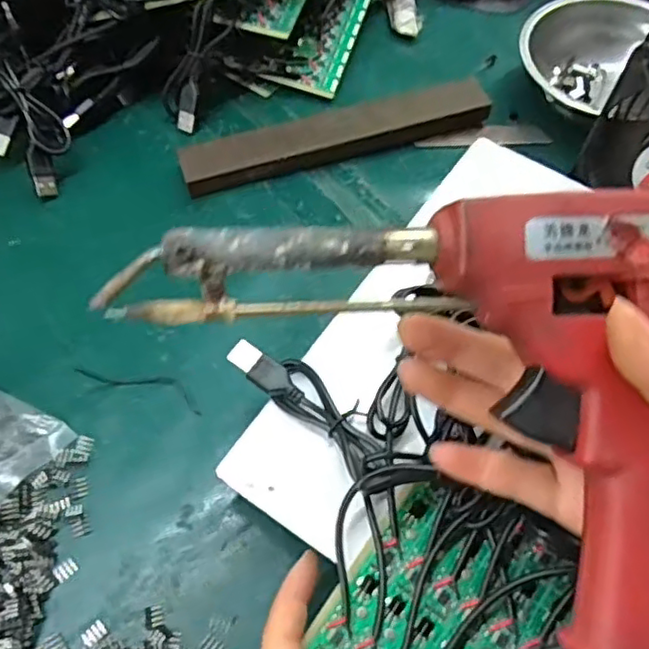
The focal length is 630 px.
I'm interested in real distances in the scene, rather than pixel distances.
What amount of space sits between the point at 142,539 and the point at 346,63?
1.127ft

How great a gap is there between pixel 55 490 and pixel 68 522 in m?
0.018

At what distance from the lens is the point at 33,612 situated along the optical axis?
0.282 m

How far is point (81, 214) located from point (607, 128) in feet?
1.053

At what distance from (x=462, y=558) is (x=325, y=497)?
0.063 m

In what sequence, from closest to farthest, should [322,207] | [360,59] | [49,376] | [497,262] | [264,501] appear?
[497,262] → [264,501] → [49,376] → [322,207] → [360,59]

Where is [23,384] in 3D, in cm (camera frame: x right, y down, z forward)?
(-16.0, 3.2, 33.7)

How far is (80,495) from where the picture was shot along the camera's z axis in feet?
1.021

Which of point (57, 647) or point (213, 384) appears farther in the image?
point (213, 384)

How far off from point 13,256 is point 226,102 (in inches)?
6.96

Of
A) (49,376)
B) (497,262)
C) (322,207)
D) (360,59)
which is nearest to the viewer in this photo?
(497,262)

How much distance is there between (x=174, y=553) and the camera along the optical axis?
0.982ft

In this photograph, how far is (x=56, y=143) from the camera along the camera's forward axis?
15.75 inches

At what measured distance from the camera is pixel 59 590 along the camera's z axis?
0.290 meters

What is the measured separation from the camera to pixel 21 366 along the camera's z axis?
342mm

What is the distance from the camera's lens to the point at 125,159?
421 mm

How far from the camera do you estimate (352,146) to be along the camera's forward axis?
42.4 cm

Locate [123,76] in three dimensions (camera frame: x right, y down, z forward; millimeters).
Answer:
(-136, -168, 429)

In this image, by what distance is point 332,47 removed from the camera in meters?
0.456

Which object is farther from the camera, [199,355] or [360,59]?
[360,59]

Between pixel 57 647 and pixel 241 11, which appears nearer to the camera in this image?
pixel 57 647

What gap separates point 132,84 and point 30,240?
0.434 feet

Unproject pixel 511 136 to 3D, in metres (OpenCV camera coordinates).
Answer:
(0.130, -0.131, 0.440)
